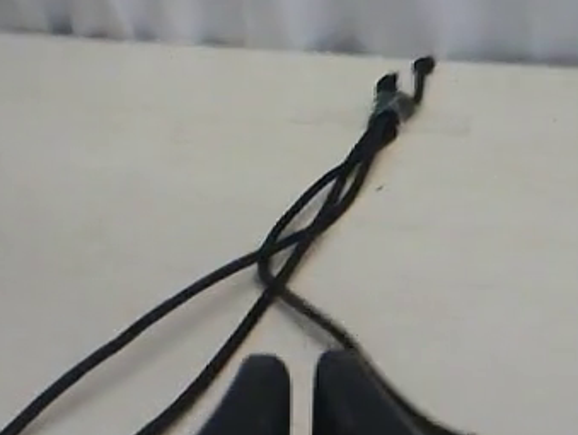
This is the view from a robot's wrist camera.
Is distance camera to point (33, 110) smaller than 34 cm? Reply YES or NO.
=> NO
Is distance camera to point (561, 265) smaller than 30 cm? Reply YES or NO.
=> NO
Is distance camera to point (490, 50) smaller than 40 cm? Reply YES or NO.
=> NO
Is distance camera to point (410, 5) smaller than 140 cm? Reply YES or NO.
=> YES
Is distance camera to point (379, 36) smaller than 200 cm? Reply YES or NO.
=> YES
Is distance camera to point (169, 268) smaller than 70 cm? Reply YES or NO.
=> YES
